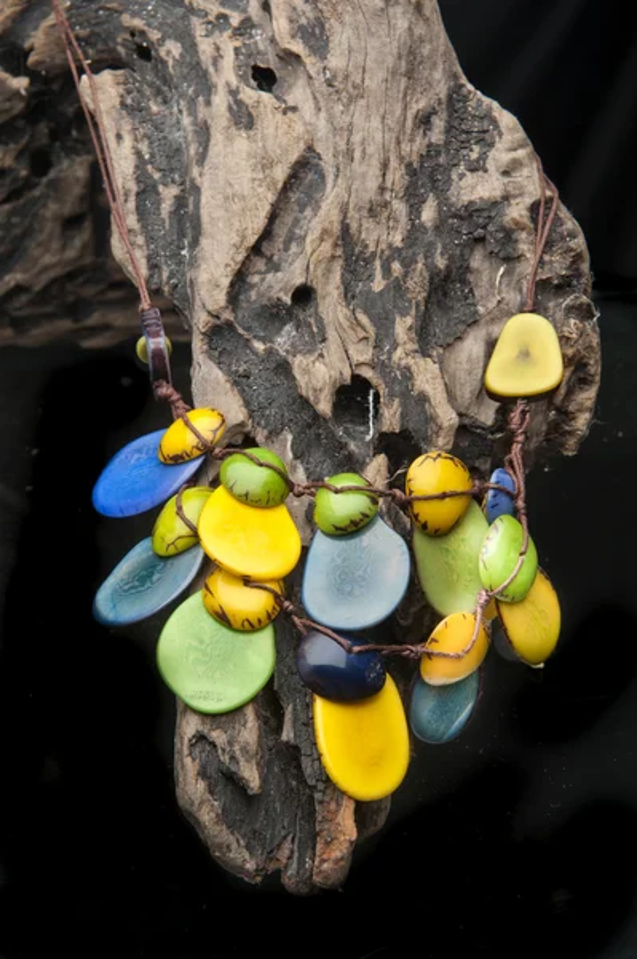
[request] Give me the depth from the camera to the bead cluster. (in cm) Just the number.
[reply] 59.4
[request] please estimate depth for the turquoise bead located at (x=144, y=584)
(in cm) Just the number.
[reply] 62.3
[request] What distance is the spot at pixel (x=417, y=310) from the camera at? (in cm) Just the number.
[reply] 65.2
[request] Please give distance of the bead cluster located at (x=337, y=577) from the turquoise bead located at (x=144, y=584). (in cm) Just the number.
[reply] 7.0
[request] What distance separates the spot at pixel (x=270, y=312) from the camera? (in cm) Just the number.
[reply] 65.7
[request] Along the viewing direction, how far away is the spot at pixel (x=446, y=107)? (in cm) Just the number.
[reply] 69.0
